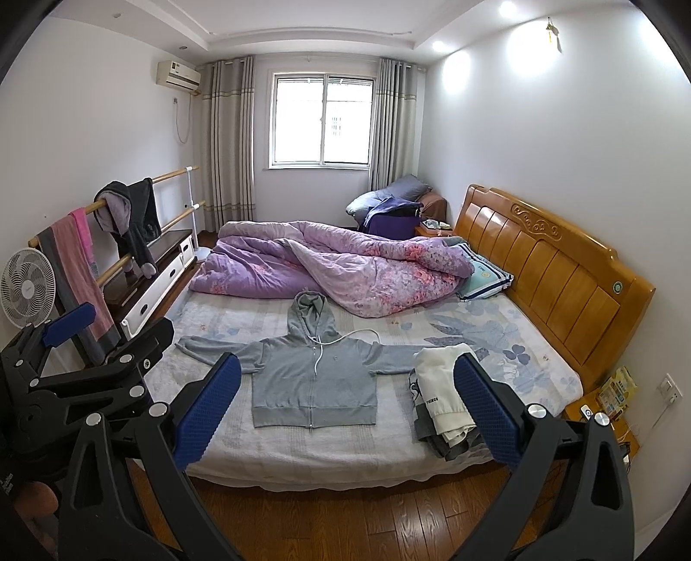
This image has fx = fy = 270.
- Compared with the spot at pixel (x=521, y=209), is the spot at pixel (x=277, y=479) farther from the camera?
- no
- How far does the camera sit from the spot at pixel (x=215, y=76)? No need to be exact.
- 8 feet
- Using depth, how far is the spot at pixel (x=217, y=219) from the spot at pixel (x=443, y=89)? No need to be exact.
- 11 feet
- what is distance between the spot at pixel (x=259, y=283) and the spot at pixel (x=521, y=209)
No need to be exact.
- 5 feet
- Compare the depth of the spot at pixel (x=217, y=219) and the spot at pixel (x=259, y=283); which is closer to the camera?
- the spot at pixel (x=259, y=283)
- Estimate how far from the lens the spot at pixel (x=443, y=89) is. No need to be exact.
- 8 feet
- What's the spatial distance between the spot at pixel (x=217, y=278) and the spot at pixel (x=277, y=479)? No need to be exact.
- 3 feet
